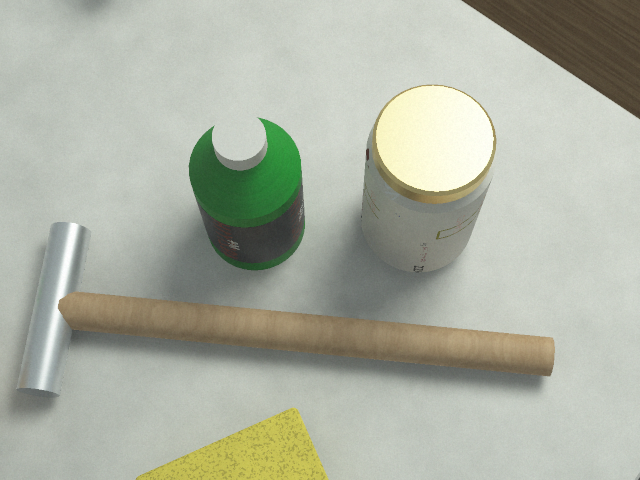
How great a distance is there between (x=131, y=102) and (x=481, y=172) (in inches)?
11.14

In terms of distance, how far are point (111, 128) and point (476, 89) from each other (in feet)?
0.853

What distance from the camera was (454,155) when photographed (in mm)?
551

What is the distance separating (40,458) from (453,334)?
27.0cm

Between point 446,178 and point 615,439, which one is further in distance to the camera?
point 615,439

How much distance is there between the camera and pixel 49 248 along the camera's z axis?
0.648 metres

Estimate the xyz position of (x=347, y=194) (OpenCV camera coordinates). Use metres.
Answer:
(0.019, -0.031, 0.685)

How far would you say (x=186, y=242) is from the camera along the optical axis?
674mm

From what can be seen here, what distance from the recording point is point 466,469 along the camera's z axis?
0.620 m

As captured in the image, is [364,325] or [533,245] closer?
[364,325]

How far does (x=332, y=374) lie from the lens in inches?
25.28

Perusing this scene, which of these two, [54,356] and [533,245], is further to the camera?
[533,245]

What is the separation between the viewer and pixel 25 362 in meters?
0.623

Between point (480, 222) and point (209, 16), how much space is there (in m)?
0.250

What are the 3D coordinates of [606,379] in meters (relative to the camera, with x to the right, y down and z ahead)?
(0.183, 0.089, 0.639)

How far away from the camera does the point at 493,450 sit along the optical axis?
62.4 cm

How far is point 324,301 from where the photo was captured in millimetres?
659
